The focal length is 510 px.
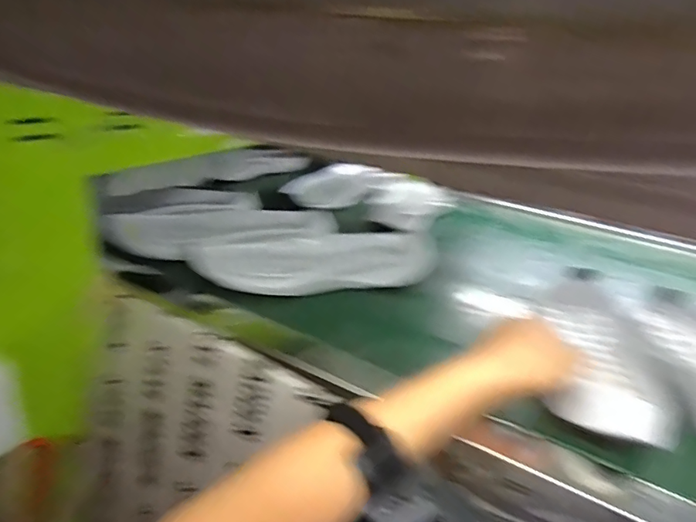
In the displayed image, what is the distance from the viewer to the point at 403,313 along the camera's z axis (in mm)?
625

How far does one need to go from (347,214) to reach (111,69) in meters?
0.439

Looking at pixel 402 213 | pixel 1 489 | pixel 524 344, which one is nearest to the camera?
pixel 524 344

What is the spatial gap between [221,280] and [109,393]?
0.600 feet

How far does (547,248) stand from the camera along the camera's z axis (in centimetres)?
83.3

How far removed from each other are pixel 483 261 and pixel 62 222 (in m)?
0.544

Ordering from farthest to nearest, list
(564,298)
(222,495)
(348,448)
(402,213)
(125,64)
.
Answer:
(402,213) → (564,298) → (125,64) → (348,448) → (222,495)

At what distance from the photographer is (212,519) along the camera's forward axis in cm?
26.7

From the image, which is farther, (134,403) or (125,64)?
(134,403)

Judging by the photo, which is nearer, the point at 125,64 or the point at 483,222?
the point at 125,64

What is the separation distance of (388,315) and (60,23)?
0.442 m

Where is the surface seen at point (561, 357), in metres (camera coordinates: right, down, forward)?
(0.174, 0.079, 0.430)

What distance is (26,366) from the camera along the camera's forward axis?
0.516 metres

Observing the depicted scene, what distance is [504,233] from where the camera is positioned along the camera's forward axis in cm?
87.0

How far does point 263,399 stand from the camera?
473 mm

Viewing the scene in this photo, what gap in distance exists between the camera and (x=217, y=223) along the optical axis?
739 mm

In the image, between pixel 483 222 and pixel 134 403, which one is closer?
pixel 134 403

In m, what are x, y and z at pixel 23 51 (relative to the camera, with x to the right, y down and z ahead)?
(-0.198, -0.128, 0.301)

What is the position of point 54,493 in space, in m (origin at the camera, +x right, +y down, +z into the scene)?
(-0.324, 0.257, 0.546)

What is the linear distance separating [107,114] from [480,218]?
635mm

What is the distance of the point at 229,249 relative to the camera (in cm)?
60.8

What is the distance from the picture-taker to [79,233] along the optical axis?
577mm

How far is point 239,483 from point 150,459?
34.3 cm
